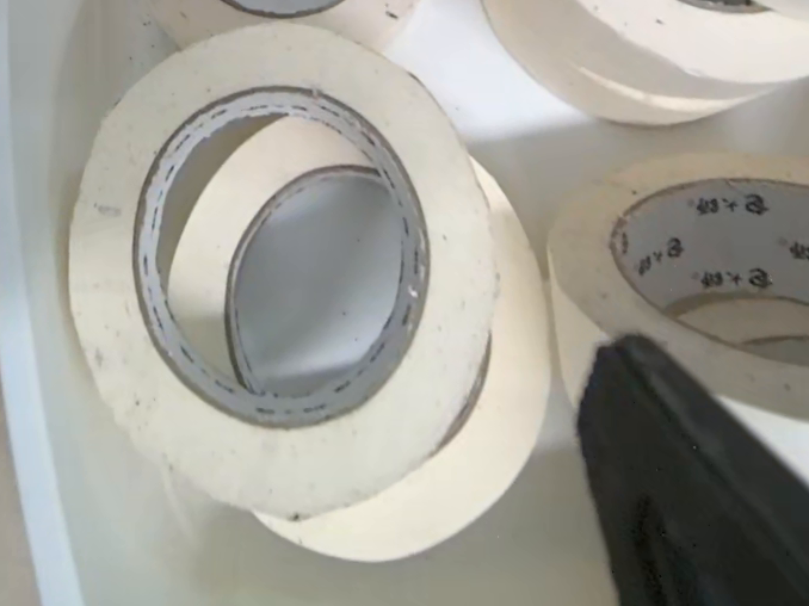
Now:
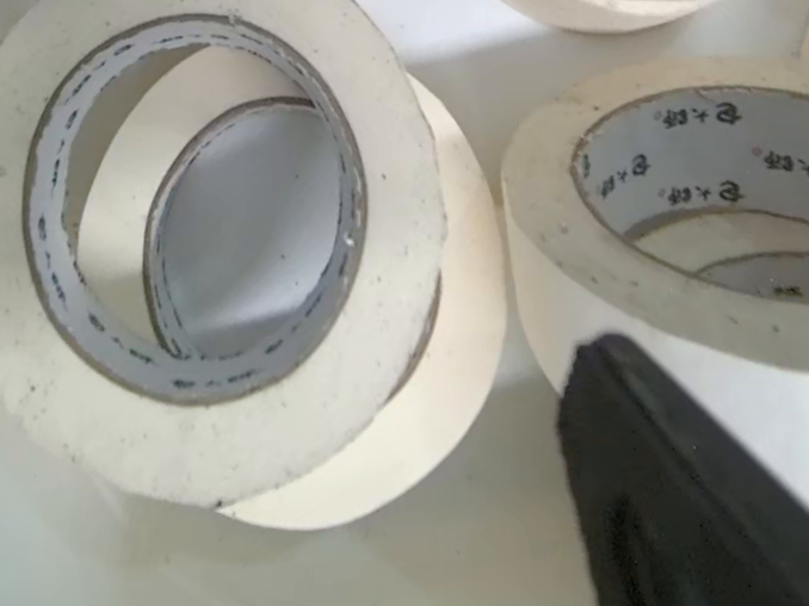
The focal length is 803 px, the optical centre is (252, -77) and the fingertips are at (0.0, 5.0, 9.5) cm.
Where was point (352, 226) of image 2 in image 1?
[415, 279]
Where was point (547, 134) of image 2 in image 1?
[589, 212]
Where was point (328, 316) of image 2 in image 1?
[393, 358]
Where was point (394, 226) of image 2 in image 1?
[453, 281]
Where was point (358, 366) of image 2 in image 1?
[419, 404]
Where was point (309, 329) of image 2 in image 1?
[375, 371]
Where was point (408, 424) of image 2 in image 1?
[459, 471]
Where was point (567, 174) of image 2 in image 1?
[607, 249]
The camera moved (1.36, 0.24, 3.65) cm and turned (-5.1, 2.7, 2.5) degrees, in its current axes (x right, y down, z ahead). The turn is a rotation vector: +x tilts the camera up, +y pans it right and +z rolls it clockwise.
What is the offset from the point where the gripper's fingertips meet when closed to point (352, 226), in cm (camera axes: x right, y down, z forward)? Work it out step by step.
Same point in image 1: (415, 279)
Lens distortion: small, but non-square pixels can throw off triangulation
Depth by eye ≈ 18.3 cm
Right of the camera ≈ 2.3 cm
Down from the camera ≈ 6.5 cm
From the fingertips = (right, down, depth) - fingertips = (2.3, 6.5, 18.3) - (0.0, 5.0, 9.5) = (2.3, 1.5, 8.8) cm
Between the fingers? no
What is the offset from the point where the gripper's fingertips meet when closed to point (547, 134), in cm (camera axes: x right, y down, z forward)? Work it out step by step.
Same point in image 1: (589, 212)
Lens distortion: small, but non-square pixels can throw off triangulation
Depth by eye ≈ 21.7 cm
Right of the camera ≈ 8.0 cm
Down from the camera ≈ 5.4 cm
From the fingertips = (right, down, depth) - fingertips = (8.0, 5.4, 21.7) - (0.0, 5.0, 9.5) = (8.0, 0.4, 12.2) cm
Between the fingers? no
